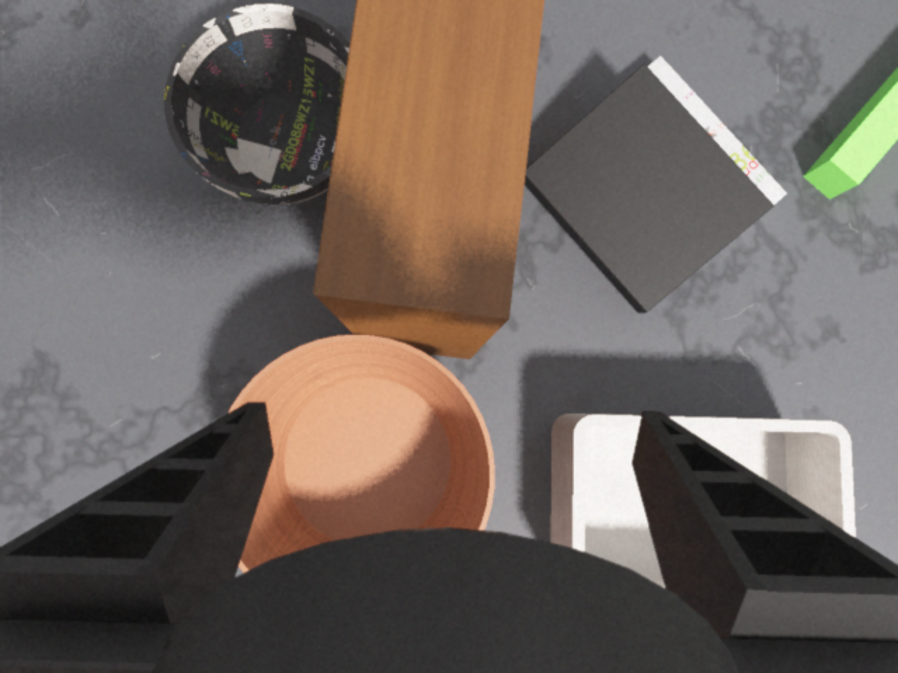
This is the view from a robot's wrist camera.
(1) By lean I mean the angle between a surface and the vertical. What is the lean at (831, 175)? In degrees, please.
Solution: Around 0°.
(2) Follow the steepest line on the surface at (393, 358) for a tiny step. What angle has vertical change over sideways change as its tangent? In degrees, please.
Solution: Around 78°.
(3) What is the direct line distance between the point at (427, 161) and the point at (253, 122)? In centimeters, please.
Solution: Around 17.3 cm.
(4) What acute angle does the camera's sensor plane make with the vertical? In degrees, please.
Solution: Around 83°.
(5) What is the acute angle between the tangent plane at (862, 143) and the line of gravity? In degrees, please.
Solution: Around 90°.
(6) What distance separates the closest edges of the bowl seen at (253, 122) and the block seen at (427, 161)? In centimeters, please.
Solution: Around 0.7 cm.
